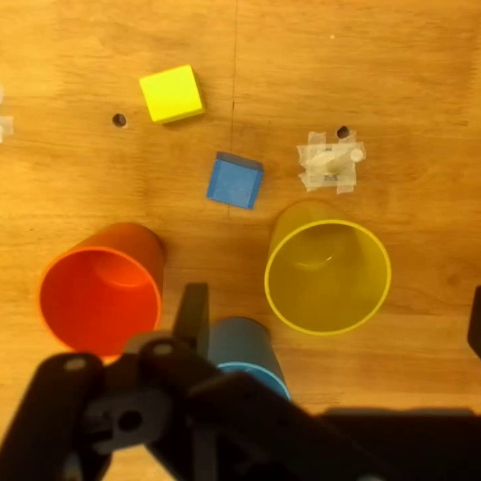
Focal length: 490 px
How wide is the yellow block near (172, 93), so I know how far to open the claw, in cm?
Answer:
3.5 cm.
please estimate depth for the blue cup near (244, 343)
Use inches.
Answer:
14.0 in.
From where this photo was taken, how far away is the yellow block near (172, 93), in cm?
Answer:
31.7 cm.
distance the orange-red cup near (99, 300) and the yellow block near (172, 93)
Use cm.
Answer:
16.2 cm.
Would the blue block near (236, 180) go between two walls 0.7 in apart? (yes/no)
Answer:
No.
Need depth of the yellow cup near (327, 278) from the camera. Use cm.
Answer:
37.1 cm.
